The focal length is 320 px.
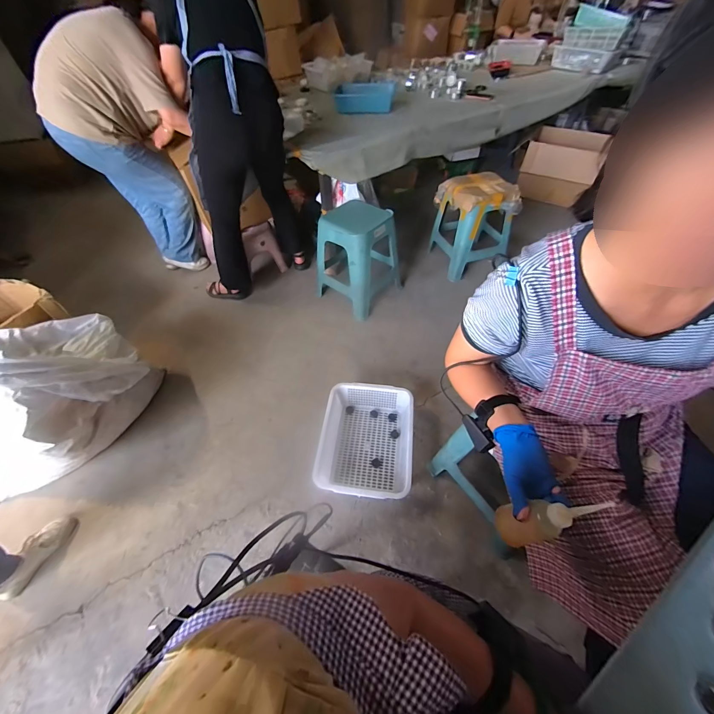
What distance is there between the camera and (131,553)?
3.518ft

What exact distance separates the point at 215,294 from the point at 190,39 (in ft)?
3.460

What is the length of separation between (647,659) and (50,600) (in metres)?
1.521

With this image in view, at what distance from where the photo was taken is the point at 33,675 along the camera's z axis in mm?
902

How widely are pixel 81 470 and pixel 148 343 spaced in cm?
60.1

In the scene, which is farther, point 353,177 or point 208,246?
point 208,246

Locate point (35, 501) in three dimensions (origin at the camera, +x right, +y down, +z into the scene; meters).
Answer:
(-1.246, 0.561, 1.235)

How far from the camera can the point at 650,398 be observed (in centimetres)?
49.0

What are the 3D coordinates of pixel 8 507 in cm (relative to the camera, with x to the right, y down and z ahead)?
(-131.9, 56.9, 120.6)

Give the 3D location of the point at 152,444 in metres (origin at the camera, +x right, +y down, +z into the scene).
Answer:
(-0.828, 0.356, 1.288)

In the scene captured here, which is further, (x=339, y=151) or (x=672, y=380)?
(x=339, y=151)

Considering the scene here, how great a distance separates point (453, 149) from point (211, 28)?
56.58 inches

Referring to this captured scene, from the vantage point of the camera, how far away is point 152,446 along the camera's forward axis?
128.5cm

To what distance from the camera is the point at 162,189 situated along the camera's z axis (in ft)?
5.569

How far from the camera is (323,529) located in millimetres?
1081

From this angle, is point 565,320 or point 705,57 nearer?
point 705,57

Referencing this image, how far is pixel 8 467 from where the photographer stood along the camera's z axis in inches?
47.22

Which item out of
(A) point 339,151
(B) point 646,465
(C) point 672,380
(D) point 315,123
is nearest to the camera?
(C) point 672,380

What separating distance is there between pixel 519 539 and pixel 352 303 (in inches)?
51.70

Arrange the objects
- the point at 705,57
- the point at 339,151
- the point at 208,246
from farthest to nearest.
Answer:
the point at 208,246
the point at 339,151
the point at 705,57

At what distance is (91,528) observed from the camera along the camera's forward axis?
1.117 meters

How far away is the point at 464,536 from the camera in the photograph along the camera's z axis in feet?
3.557

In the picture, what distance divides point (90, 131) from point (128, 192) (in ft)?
1.337
